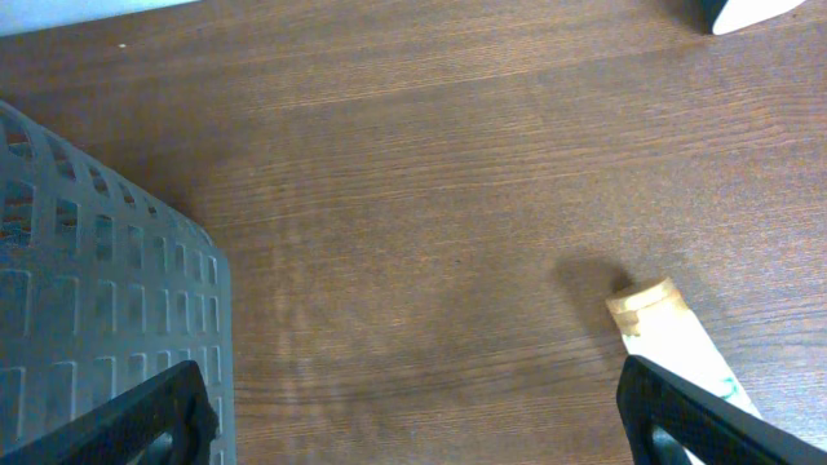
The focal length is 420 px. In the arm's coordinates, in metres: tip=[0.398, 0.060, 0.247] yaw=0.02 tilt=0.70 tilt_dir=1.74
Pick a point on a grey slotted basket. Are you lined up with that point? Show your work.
Grey slotted basket: pixel (105, 297)
Spot straight below the gripper: (450, 348)
Gap right in the image ≈ -0.165 m
Gap up in the image ≈ 0.026 m
Image right, in the arm's axes = (cos(yaw), sin(yaw)) = (cos(0.02), sin(0.02)) = (1.000, 0.020)
Image up, in the arm's axes = (-sin(yaw), cos(yaw)) = (-0.020, 1.000)
Move = gap right * image right + gap up * image up = -0.165 * (1.000, 0.020) + 0.026 * (-0.020, 1.000) = (-0.166, 0.023) m
Target = tip + move = (0.398, 0.060) + (-0.166, 0.023) = (0.232, 0.083) m
Length of the move = sqrt((-0.166)^2 + 0.023^2) = 0.168 m
Lined up (within 0.02 m)? 0.168 >= 0.02, so no
